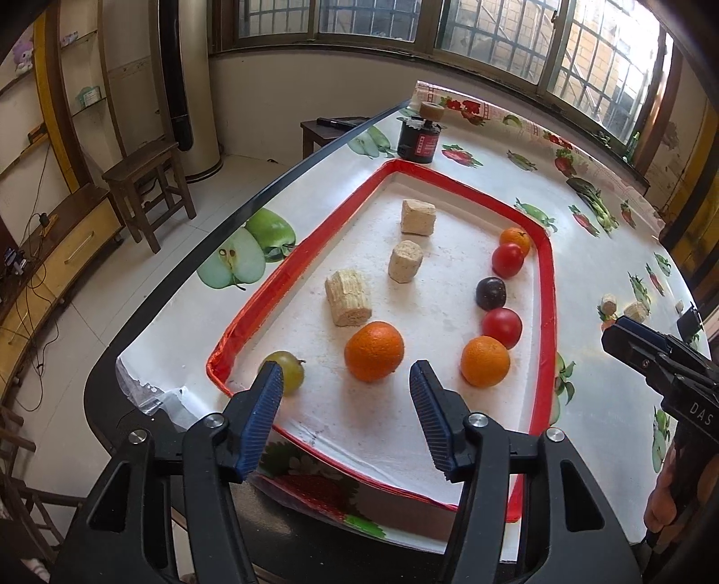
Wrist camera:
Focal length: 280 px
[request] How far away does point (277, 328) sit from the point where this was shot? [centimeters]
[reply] 18.7
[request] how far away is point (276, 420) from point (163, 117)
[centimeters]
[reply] 194.2
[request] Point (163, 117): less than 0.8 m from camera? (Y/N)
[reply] N
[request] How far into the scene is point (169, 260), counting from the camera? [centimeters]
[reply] 118.4
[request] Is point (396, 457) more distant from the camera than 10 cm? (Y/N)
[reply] Y
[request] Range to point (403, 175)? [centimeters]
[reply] 30.6
